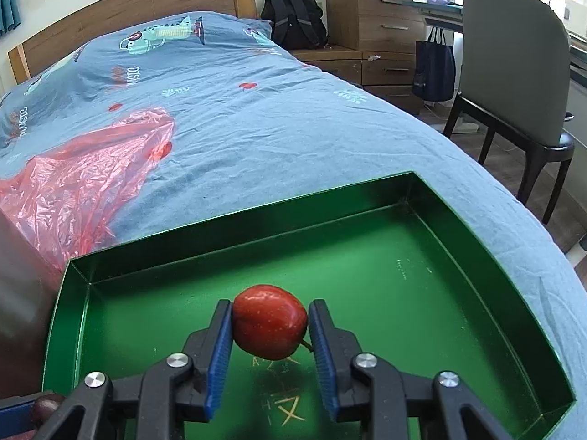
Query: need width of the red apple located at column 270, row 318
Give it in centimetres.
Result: Close to 3.1 centimetres.
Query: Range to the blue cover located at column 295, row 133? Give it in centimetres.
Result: It's roughly 34.1 centimetres from the lens.
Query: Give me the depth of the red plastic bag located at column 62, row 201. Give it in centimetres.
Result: About 29.0 centimetres from the camera.
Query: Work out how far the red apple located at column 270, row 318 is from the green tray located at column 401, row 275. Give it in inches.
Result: Around 4.6 inches, point to point.
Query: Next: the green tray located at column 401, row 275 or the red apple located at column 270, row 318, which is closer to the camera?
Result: The red apple is closer.
